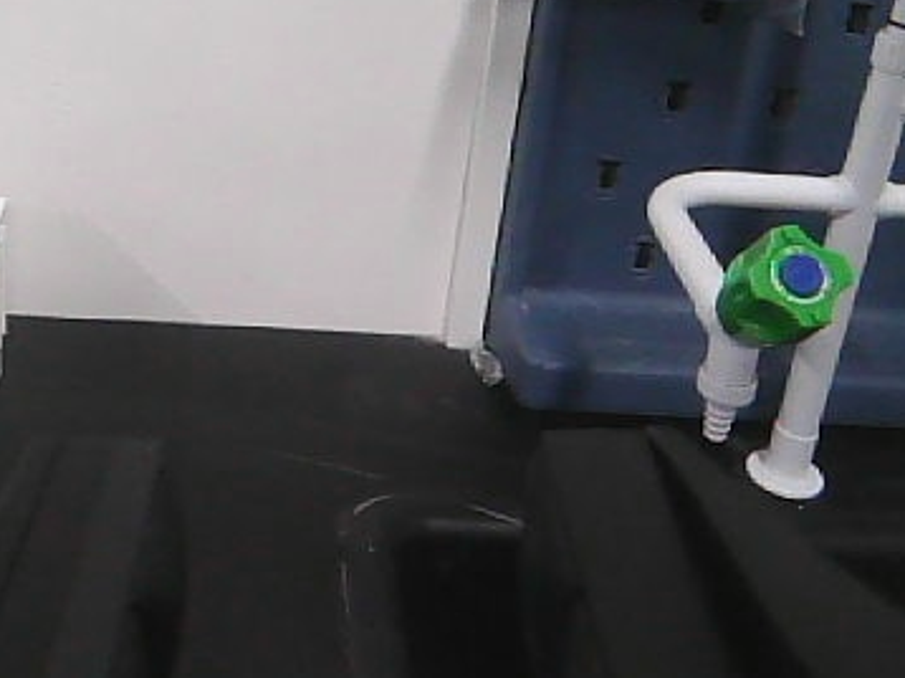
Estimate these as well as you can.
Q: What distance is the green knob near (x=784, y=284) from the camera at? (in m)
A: 0.479 m
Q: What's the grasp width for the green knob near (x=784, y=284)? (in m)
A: 0.043 m
